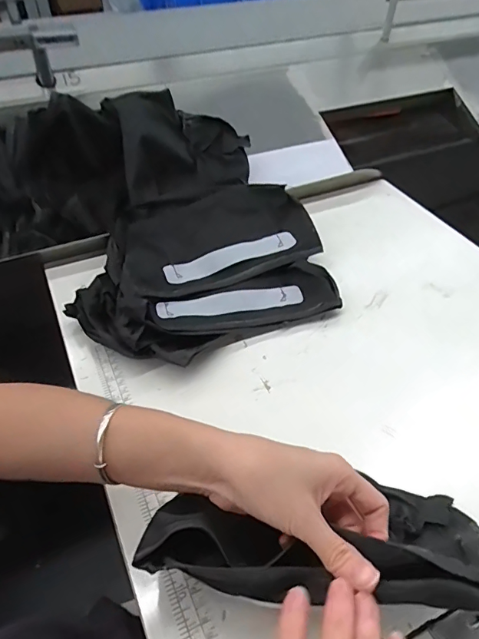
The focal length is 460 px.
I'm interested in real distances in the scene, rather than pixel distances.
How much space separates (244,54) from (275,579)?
93.7 centimetres

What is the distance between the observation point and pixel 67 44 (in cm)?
81.1

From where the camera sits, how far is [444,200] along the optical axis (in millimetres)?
1801

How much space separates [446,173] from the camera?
5.815 ft

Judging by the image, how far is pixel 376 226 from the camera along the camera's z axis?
25.61 inches

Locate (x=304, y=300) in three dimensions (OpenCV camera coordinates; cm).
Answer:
(7.3, -2.1, 51.9)

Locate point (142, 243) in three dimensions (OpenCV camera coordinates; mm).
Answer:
(-112, -87, 529)

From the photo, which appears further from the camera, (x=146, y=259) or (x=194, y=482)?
(x=146, y=259)

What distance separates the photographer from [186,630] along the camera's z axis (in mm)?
306

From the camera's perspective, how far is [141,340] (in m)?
0.450

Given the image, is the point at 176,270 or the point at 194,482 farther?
the point at 176,270

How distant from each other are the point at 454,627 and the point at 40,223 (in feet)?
1.988

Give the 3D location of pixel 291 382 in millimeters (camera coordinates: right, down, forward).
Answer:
(52, 63, 456)

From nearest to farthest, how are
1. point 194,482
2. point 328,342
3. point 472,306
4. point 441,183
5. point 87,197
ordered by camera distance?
point 194,482 → point 328,342 → point 472,306 → point 87,197 → point 441,183

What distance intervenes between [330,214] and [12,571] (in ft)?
3.355

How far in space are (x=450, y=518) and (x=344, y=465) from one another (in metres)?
0.095

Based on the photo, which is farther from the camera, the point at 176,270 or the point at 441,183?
the point at 441,183

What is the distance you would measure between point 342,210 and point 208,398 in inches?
15.39

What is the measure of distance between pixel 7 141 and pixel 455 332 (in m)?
0.677

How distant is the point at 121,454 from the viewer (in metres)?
0.292

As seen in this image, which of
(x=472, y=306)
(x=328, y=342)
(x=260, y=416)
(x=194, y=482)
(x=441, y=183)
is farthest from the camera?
(x=441, y=183)

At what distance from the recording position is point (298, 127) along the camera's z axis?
0.862m

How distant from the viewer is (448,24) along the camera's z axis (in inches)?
45.65
